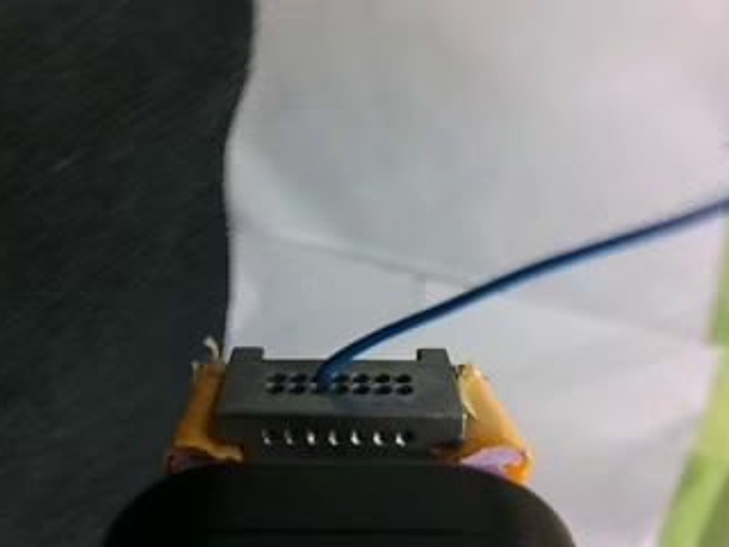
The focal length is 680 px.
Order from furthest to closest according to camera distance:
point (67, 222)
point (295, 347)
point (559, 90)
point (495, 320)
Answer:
point (295, 347), point (495, 320), point (559, 90), point (67, 222)

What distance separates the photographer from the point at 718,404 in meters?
0.433

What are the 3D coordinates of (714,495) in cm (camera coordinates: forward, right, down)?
(46.1, 22.9, 14.6)

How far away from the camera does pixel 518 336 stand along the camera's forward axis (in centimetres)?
46.8

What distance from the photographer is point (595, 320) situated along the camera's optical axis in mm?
441

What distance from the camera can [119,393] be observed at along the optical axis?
0.459 metres

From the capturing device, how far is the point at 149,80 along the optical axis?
15.09 inches

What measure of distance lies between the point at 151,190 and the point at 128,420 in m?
0.167

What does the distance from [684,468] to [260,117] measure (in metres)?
0.367

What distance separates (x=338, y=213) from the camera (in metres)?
0.483

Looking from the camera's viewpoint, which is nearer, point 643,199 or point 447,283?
point 643,199

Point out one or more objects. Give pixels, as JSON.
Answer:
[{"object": "blue cable", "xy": [547, 267]}, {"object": "dark connector", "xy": [345, 386]}]

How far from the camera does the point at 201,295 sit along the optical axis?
0.521 m

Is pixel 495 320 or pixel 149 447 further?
pixel 149 447

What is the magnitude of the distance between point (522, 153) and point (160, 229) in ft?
0.764

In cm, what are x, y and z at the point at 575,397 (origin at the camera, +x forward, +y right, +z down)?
(47.2, 14.3, 8.4)

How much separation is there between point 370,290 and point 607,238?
16.6 centimetres

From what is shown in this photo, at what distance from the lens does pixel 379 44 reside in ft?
1.365
